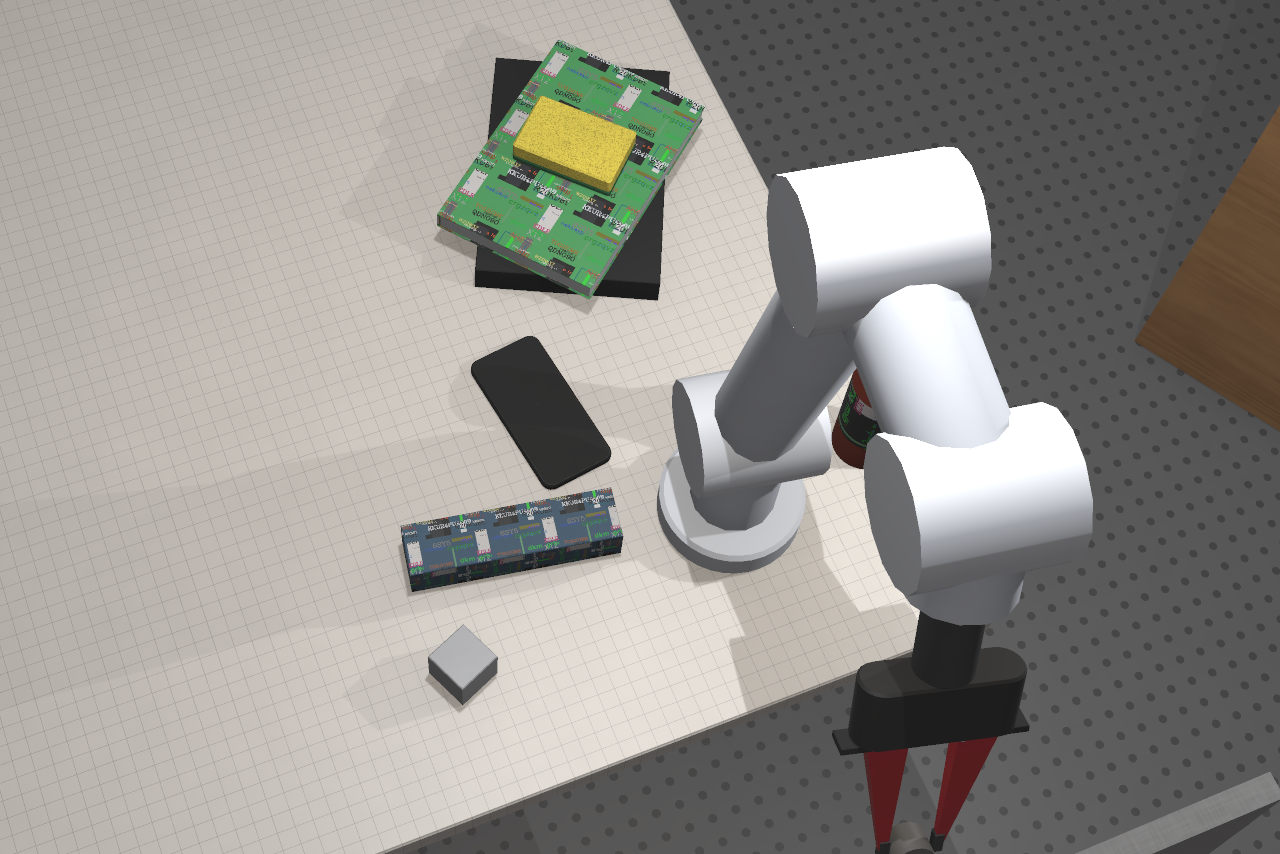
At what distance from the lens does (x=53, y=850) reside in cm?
154.1

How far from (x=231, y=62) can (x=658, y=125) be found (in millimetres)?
444

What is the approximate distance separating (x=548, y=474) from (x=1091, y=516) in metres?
0.686

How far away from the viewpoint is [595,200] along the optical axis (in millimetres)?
1805

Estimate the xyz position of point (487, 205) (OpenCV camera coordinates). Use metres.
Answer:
(-0.145, -0.211, 1.794)

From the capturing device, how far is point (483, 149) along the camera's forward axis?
182.3 centimetres

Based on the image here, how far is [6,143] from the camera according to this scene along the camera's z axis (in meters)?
1.849

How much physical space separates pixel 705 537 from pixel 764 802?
76.0 centimetres

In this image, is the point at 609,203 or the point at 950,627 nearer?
the point at 950,627

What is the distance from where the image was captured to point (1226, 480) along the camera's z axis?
2.583m

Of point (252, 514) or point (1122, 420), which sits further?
point (1122, 420)

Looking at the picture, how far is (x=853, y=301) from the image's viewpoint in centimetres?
112.1

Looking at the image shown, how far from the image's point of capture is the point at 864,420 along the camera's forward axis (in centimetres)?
167.5

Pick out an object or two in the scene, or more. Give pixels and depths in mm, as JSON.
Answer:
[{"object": "phone", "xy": [540, 412], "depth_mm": 1747}, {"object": "book", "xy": [559, 209], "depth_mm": 1797}]

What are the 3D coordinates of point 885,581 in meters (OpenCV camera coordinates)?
(0.222, 0.140, 1.703)

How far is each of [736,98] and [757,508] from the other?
1.304m

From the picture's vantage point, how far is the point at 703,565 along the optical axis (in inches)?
66.48

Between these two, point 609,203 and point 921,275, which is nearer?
point 921,275
